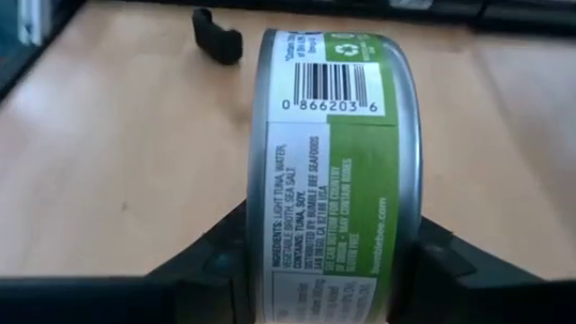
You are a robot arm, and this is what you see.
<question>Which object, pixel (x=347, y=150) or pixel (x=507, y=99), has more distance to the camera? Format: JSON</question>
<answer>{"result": "pixel (x=507, y=99)"}</answer>
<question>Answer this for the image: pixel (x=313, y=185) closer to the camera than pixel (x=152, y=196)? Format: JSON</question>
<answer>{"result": true}</answer>
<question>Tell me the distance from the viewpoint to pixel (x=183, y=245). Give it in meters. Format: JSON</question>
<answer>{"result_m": 0.232}</answer>
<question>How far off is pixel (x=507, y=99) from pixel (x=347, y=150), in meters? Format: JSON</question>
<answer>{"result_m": 0.378}</answer>
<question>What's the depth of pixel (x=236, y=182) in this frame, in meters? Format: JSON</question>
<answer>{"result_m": 0.269}</answer>
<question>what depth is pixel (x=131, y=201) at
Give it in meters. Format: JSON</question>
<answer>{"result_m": 0.249}</answer>
